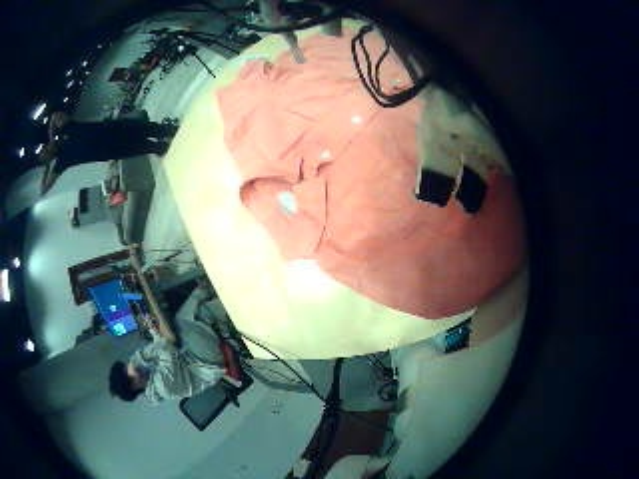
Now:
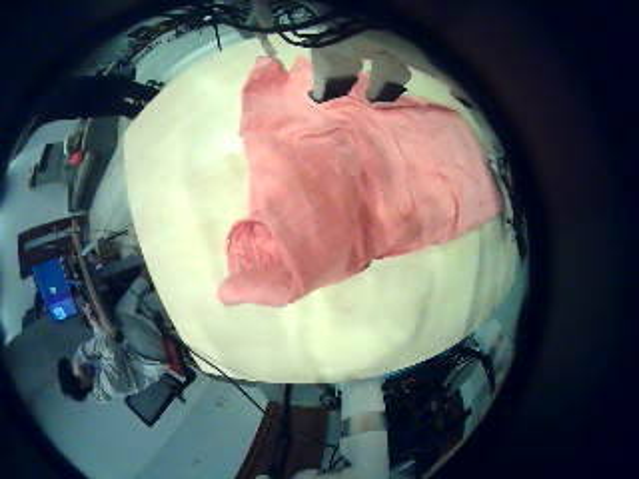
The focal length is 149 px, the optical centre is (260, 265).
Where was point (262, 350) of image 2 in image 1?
[306, 317]
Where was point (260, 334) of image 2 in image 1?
[301, 298]
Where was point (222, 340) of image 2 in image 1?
[269, 313]
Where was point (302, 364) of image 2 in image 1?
[348, 328]
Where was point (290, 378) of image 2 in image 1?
[339, 350]
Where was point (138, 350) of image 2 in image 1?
[196, 353]
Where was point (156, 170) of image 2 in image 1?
[198, 182]
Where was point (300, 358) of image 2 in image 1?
[345, 320]
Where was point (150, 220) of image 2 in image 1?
[200, 221]
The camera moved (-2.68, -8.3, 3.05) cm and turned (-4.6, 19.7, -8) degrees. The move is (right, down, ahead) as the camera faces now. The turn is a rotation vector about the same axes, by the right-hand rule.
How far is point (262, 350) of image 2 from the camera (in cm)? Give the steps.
Match in image 1: (306, 317)
Lens distortion: too large to triangulate
Depth ≈ 27.0 cm
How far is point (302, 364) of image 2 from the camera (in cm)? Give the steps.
Match in image 1: (348, 328)
Lens distortion: too large to triangulate
Depth ≈ 25.1 cm
